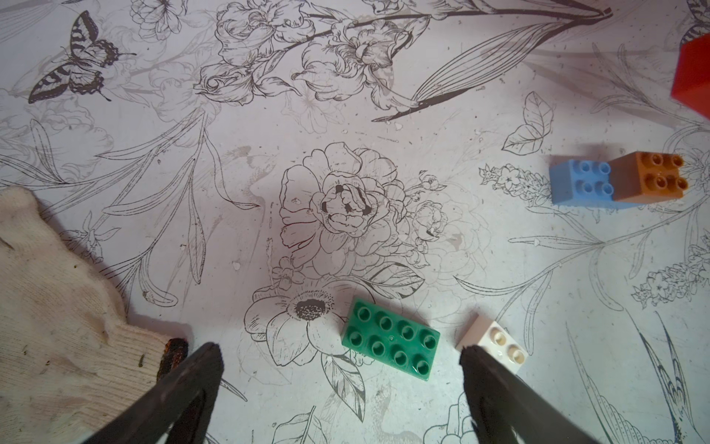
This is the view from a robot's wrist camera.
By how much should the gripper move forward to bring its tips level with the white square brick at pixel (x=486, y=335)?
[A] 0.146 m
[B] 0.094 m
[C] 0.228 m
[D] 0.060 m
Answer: D
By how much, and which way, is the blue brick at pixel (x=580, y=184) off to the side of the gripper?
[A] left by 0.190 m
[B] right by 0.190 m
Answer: B
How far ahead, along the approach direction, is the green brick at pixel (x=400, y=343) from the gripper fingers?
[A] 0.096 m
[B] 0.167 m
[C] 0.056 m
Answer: C
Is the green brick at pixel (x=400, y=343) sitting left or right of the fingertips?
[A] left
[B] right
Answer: B
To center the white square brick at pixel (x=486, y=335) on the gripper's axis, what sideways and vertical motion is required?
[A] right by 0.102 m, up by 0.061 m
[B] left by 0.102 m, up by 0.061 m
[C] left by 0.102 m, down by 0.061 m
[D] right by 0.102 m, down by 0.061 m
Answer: D
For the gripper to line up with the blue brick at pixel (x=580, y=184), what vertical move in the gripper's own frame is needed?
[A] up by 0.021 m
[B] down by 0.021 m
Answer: A
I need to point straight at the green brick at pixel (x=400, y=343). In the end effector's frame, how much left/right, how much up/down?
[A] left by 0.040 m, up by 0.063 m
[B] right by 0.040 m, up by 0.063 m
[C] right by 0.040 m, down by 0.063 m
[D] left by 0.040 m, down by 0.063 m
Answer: C
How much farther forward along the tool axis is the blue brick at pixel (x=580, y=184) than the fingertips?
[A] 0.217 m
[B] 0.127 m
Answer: B
